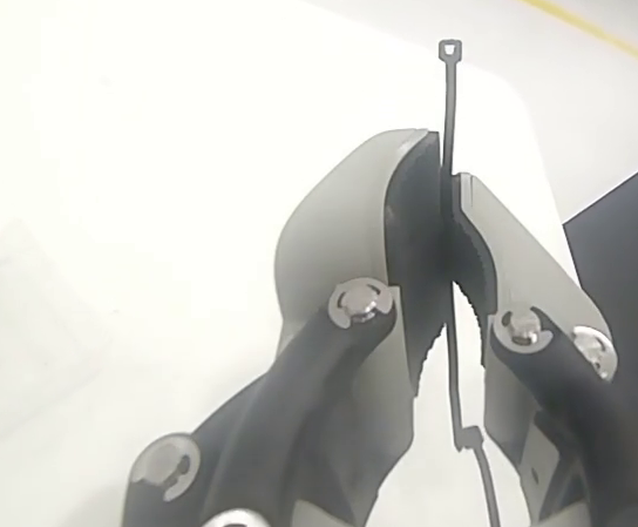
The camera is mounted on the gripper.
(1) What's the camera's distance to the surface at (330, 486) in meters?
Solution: About 0.08m.
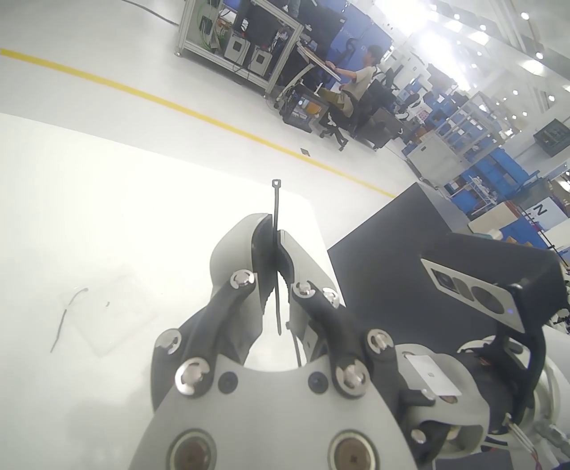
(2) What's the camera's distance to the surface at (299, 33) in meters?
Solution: About 2.36m.
